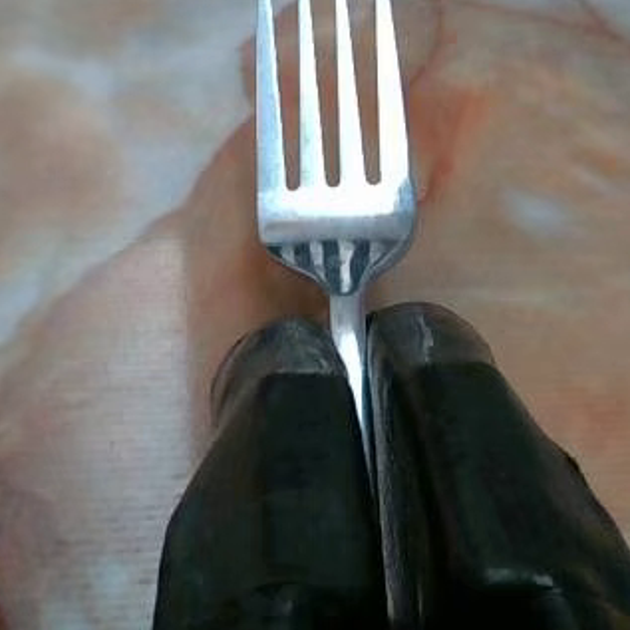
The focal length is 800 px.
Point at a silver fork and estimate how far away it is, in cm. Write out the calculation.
Position in the image: (342, 231)
Endpoints: (257, 208), (414, 208)
Size in the image = 414 − 257 = 157 px
Physical size ≈ 2.5 cm
Distance = focal length × physical size / size in the image = 800 × 2.5 / 157 = 12.7 cm
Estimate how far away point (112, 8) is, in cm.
17.7
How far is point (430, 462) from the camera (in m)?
0.068
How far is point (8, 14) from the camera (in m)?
0.172
